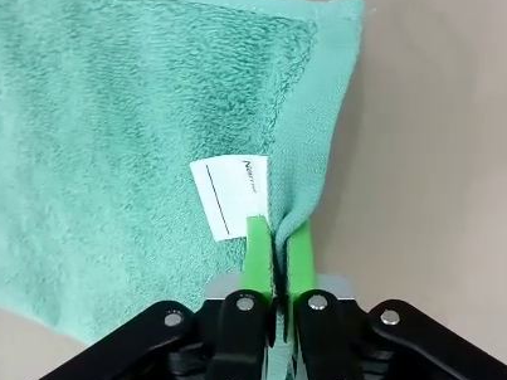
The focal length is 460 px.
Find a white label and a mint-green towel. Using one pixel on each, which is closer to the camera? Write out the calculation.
White label: at (230, 181), depth ~ 14.5 cm
Mint-green towel: at (43, 103), depth ~ 17.5 cm
Depths: 14.5 < 17.5
Answer: white label
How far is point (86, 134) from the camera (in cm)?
17.6
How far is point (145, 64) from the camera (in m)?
0.168
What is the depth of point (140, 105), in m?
0.171
